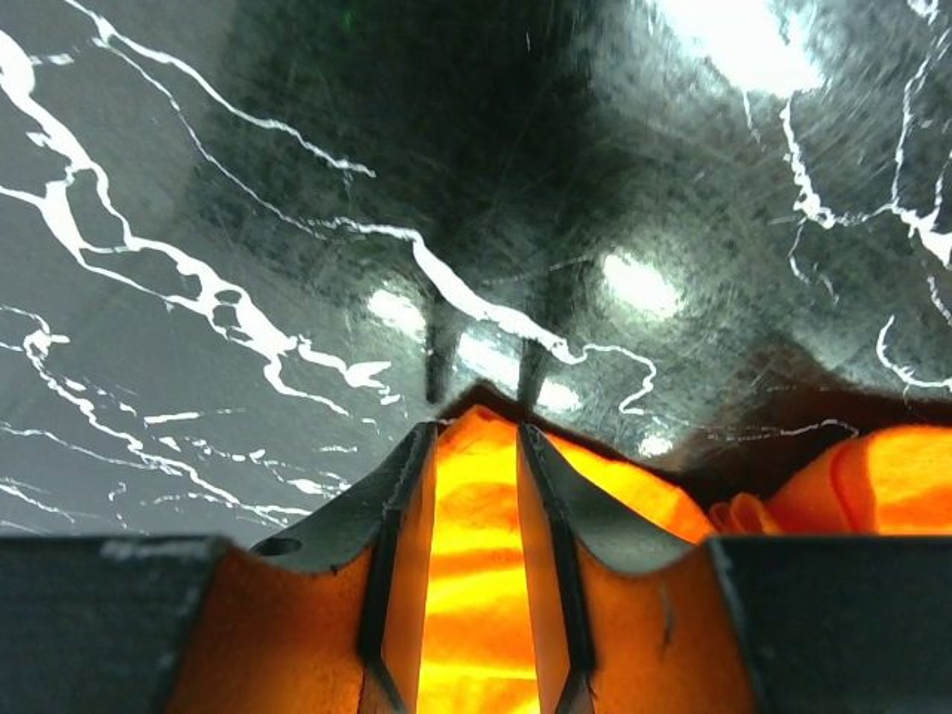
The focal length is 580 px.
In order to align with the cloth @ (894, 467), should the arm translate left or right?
Right
